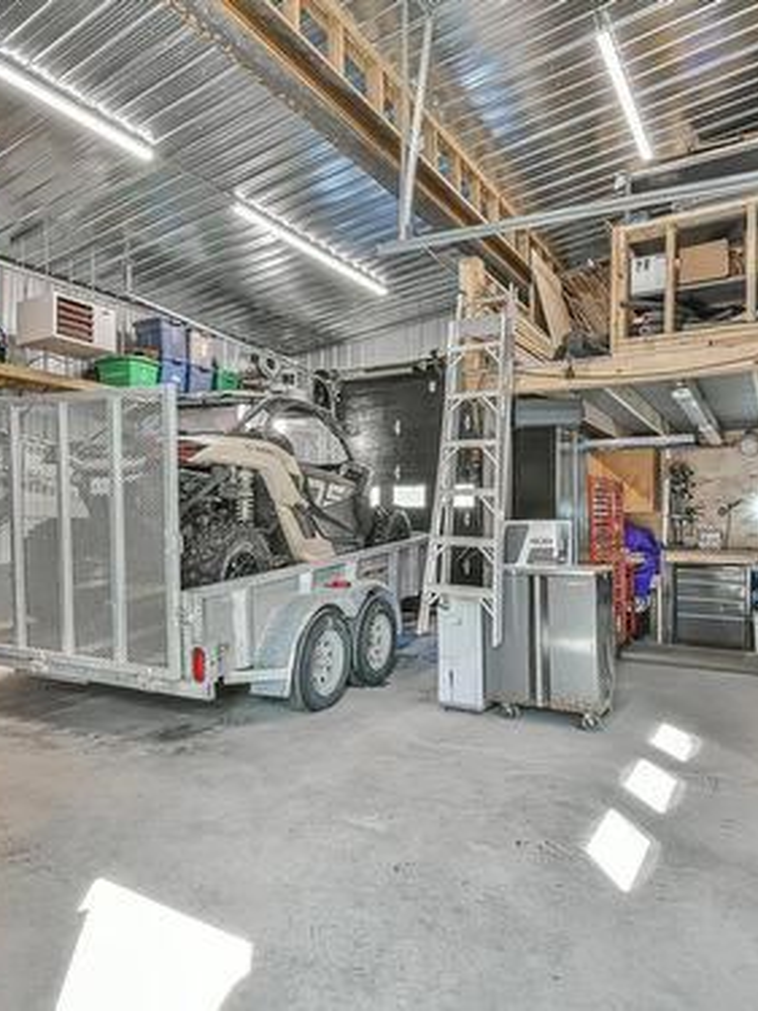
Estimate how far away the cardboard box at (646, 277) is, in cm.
487.7
